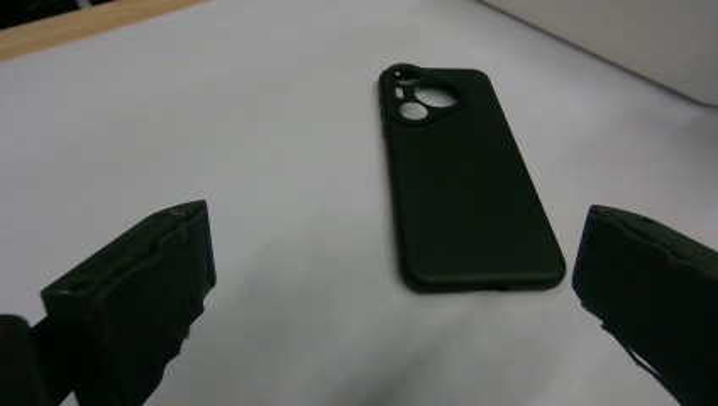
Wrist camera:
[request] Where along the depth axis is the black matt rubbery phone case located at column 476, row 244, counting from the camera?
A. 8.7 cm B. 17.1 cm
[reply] B.
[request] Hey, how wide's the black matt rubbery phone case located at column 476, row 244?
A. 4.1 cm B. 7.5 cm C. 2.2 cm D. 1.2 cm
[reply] B.
